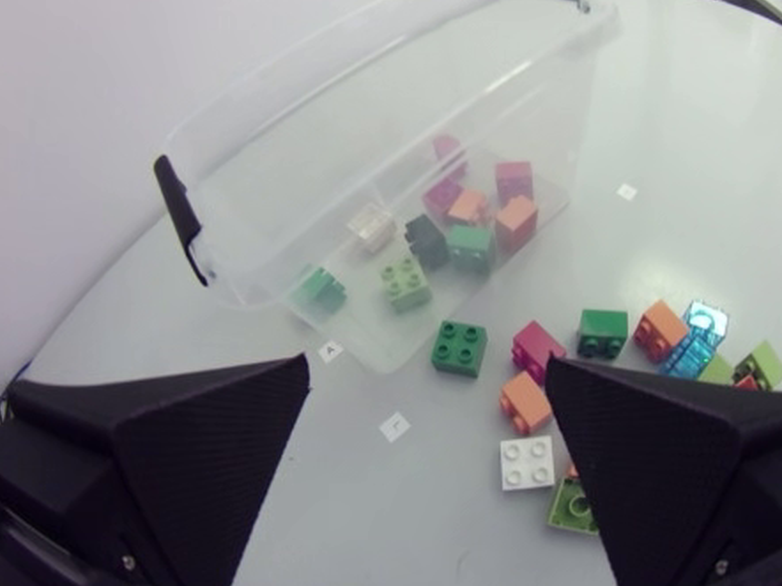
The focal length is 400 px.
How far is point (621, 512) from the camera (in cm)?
6.2
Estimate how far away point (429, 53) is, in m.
0.327
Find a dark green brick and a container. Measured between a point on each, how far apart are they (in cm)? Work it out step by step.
Dark green brick: at (457, 344), depth ≈ 27.1 cm
Container: at (283, 105), depth ≈ 27.5 cm
Difference across the image ≈ 21.8 cm
Depth difference = 27.5 - 27.1 = 0.4 cm
Straight-line distance = √(difference across the image² + depth difference²) = √(21.8² + 0.4²) = 21.8 cm
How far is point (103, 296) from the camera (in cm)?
43.6
